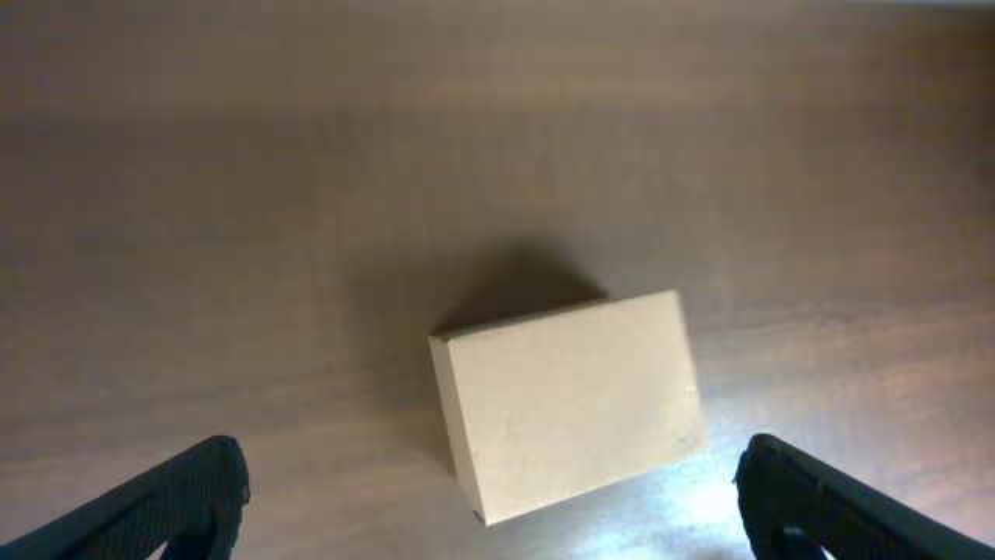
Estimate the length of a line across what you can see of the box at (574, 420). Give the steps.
True size: about 13.8 cm
Opposite edges: (552, 312), (589, 491)
Size in the image = sqrt((589 - 552)^2 + (491 - 312)^2) = 183 px
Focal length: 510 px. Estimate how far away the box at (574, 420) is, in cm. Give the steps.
Distance from the camera = focal length * true size / size in the image = 510 * 13.8 / 183 = 38.5 cm
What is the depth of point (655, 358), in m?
0.406
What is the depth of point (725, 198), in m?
0.566
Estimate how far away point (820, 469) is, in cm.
7.6
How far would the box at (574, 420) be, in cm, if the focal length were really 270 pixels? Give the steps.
Distance from the camera = focal length * true size / size in the image = 270 * 13.8 / 183 = 20.4 cm
